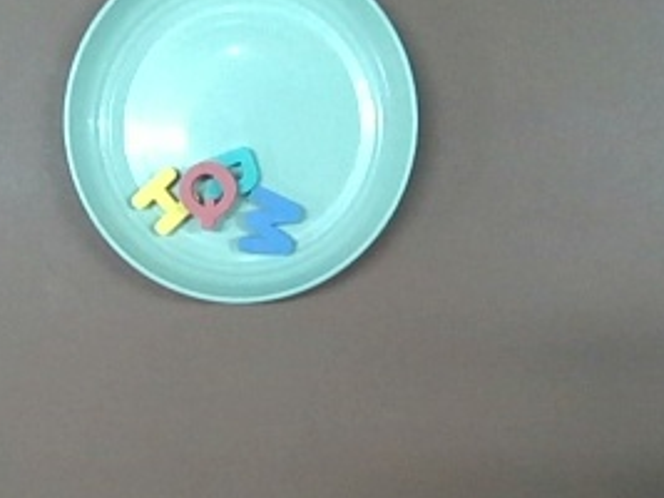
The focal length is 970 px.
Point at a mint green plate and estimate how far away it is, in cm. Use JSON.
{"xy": [351, 6], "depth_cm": 53.5}
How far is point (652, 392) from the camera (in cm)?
58.5
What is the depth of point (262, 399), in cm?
59.3
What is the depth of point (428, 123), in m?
0.56
